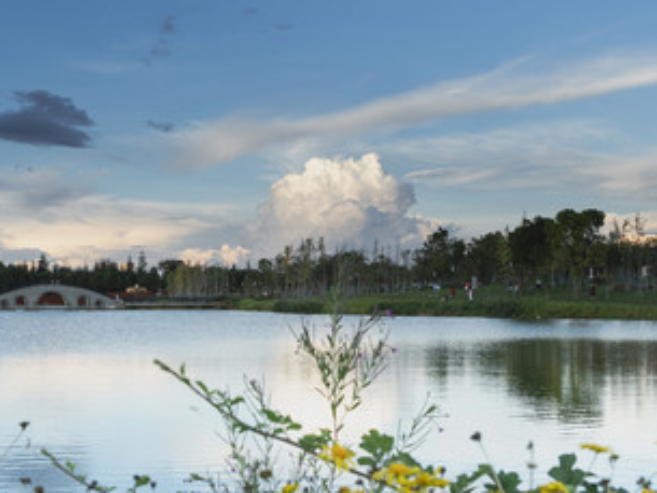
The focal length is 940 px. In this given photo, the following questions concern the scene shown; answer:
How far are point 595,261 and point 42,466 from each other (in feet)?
197

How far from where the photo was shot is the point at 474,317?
45753mm

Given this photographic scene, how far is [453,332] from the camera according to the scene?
29659 millimetres

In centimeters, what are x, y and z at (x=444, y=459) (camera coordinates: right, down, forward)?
(87, 163, 740)

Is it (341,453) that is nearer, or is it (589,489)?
(341,453)

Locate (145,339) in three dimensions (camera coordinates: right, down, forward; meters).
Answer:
(-5.02, 2.55, 25.51)

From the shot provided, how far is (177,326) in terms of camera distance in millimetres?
36123

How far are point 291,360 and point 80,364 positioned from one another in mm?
4055

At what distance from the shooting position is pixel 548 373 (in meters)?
15.2

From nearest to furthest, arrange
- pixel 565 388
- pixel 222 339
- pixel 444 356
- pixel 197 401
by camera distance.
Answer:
pixel 197 401 → pixel 565 388 → pixel 444 356 → pixel 222 339

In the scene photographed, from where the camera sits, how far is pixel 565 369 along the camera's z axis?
1606 cm

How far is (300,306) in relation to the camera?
60.0 metres

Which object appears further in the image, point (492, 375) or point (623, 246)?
point (623, 246)

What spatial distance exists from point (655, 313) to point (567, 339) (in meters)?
17.4

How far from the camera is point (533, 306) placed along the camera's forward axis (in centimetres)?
4592

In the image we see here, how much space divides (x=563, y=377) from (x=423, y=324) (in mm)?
22920

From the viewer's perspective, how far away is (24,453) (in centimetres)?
712

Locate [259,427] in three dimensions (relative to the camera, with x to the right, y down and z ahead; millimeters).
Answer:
(-269, 706, 3672)

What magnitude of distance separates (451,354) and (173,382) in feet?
26.0

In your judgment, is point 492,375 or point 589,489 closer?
point 589,489

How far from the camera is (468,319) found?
140 ft

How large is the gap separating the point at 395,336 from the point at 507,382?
1293 centimetres

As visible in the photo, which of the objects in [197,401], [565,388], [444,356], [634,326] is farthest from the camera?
[634,326]
